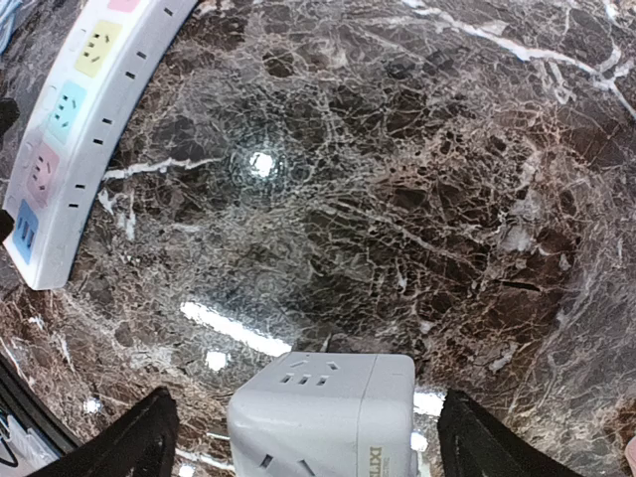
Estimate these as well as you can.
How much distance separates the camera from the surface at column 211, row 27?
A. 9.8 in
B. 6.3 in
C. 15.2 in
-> B
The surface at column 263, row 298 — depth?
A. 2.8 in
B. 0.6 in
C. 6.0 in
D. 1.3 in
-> C
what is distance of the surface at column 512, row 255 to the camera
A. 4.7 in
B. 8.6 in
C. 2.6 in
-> A
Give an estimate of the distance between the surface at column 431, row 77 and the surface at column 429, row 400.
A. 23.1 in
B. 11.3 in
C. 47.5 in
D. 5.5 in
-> D
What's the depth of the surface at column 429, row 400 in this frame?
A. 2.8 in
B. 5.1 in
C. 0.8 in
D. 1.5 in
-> B
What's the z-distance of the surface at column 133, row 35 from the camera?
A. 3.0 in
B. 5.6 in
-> B
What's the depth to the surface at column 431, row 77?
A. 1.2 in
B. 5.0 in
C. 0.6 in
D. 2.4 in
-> B
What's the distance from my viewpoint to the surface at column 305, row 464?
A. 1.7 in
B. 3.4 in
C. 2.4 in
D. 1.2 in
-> B
